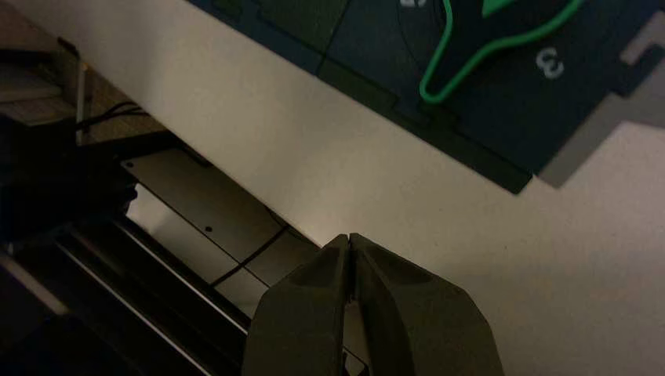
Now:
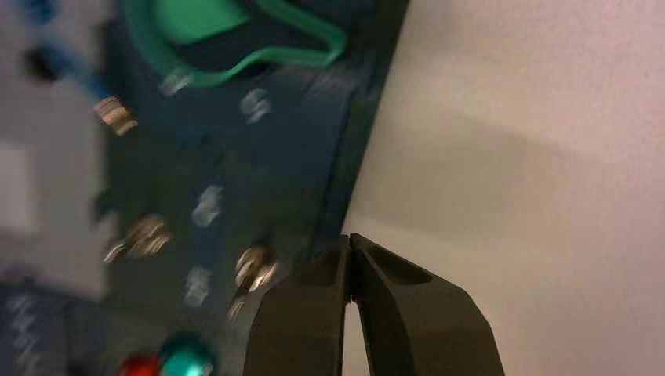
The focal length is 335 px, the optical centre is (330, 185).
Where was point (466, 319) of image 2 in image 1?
on the gripper
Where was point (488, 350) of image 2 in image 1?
on the gripper
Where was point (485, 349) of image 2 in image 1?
on the gripper
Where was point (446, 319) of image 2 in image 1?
on the gripper
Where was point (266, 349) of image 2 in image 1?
on the gripper
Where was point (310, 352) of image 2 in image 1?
on the gripper
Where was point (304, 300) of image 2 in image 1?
on the gripper
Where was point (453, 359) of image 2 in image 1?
on the gripper
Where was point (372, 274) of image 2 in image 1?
on the gripper
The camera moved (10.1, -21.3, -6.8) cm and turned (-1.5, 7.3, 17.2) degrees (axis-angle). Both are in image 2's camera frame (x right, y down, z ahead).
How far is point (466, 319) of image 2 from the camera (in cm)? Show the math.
In image 1: it moves with the camera, so can't triangulate
Estimated depth ≈ 7.2 cm
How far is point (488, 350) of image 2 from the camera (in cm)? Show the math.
In image 1: it moves with the camera, so can't triangulate
Estimated depth ≈ 7.0 cm
